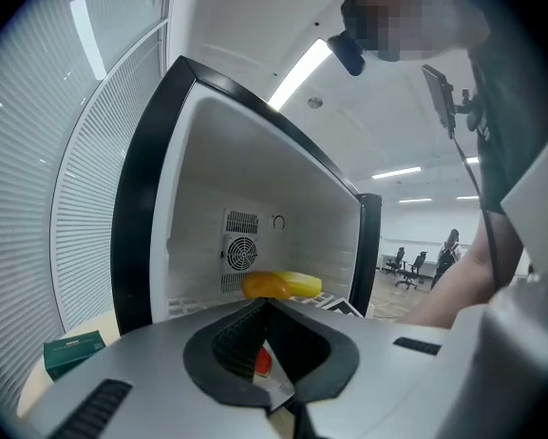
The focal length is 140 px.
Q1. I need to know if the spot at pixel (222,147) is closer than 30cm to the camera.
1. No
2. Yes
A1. 2. Yes

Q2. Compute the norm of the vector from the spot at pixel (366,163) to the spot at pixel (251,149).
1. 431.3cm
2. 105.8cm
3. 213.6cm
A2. 1. 431.3cm

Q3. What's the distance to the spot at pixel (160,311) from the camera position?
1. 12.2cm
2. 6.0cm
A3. 2. 6.0cm

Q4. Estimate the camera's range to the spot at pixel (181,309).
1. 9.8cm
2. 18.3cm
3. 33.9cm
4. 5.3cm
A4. 2. 18.3cm

